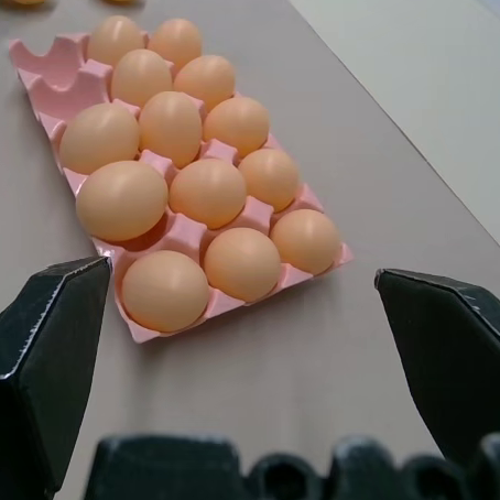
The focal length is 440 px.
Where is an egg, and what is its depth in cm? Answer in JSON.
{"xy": [121, 200], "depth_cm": 20.9}
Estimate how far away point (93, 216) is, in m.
0.209
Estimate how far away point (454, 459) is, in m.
0.074
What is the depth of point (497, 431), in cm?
6.4
